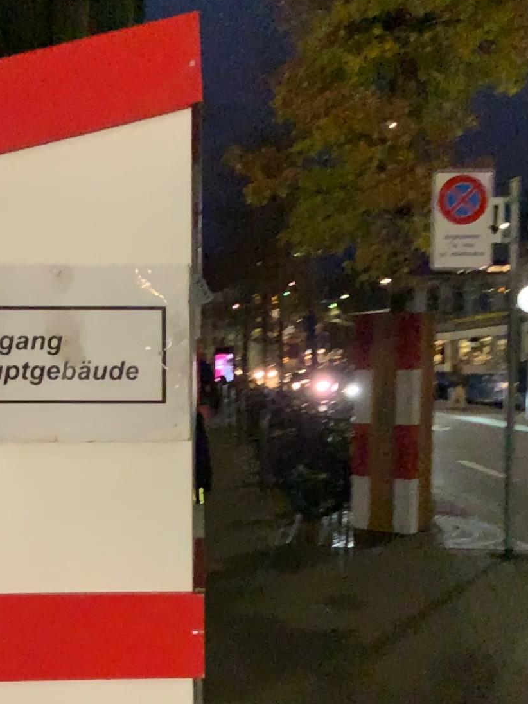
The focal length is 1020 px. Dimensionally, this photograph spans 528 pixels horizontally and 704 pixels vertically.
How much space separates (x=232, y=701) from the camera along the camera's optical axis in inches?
178

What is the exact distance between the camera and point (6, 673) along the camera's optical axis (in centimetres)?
168

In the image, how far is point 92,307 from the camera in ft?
5.56

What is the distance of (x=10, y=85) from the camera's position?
1693mm

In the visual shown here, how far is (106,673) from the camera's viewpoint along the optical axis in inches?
66.5

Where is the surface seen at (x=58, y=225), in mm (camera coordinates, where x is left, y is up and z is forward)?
(348, 215, 1722)

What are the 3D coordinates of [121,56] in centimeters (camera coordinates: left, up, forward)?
(24, 49, 171)

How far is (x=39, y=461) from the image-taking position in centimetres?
172

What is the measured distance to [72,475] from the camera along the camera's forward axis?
1.72m

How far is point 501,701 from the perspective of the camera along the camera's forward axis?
4.56 metres

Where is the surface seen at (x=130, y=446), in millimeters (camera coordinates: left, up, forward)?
(228, -162, 1734)

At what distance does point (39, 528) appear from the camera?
5.62ft
